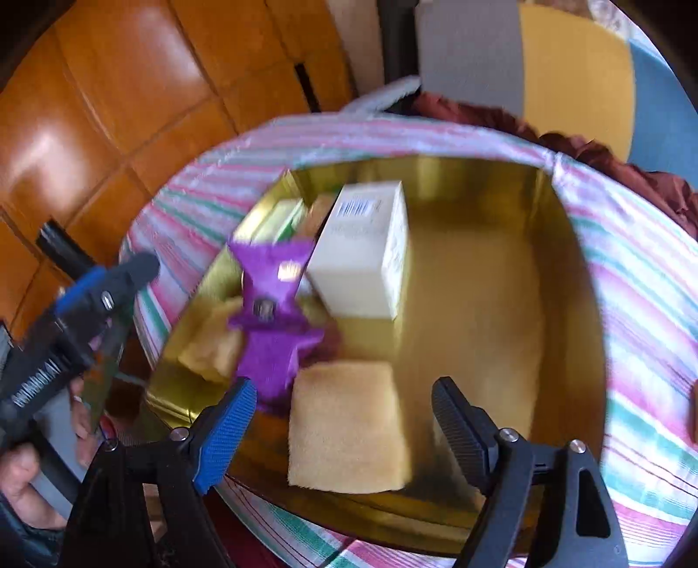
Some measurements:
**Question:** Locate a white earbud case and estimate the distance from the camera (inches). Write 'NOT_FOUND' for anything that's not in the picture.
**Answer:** NOT_FOUND

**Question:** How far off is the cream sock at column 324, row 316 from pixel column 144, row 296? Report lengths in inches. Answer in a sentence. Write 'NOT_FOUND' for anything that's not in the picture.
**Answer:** NOT_FOUND

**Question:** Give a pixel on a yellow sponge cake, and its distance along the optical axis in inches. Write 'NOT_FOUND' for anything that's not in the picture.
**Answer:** column 346, row 428, 4.5 inches

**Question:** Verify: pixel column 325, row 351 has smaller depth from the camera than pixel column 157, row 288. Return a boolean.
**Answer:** true

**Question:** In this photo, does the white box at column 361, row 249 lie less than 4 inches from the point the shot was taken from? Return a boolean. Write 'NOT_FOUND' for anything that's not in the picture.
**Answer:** false

